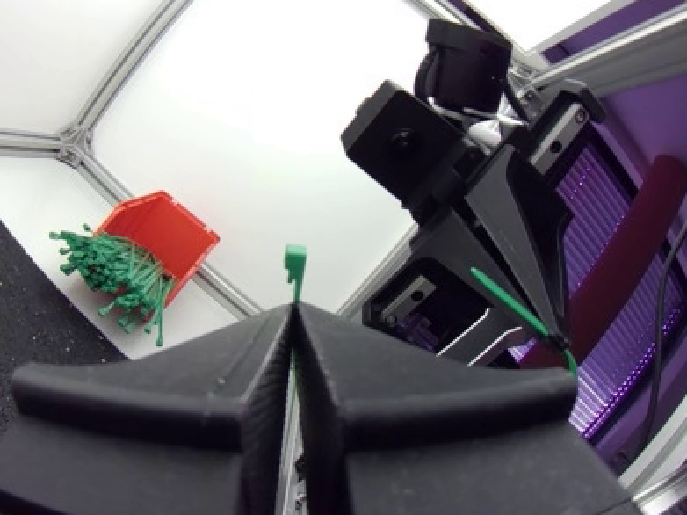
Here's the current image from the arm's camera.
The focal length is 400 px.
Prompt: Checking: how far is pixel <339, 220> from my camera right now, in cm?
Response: 80.7 centimetres

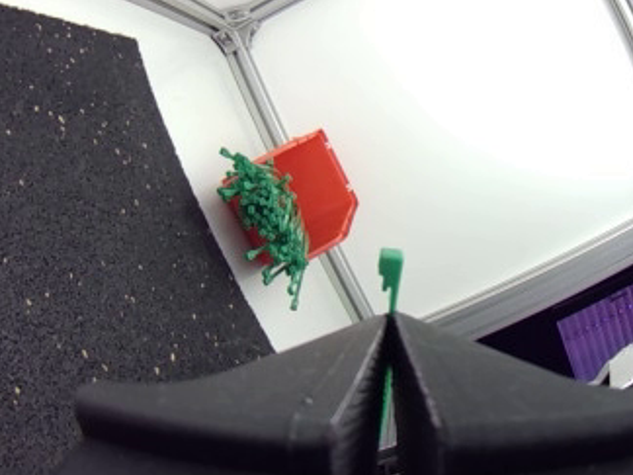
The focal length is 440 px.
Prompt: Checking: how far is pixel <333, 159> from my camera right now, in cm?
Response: 73.4 centimetres

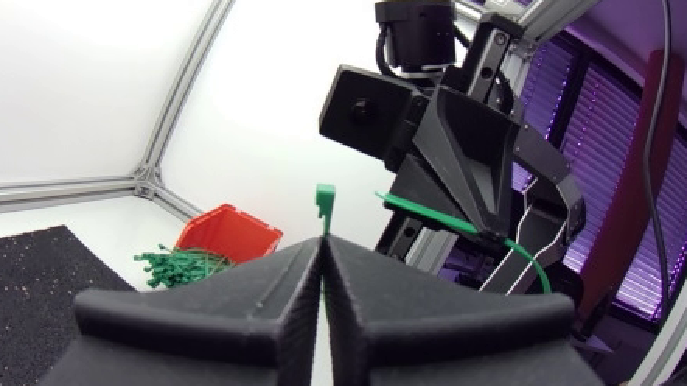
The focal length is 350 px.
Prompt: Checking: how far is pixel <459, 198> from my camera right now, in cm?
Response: 12.4 centimetres

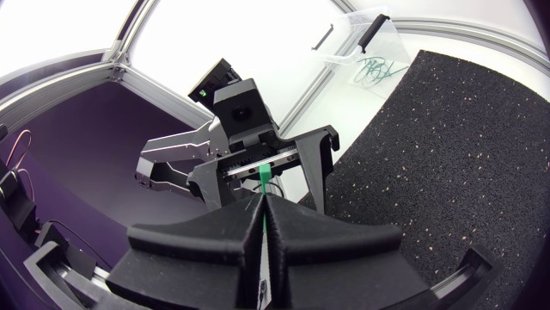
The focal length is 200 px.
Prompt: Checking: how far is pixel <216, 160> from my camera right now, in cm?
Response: 18.8 centimetres

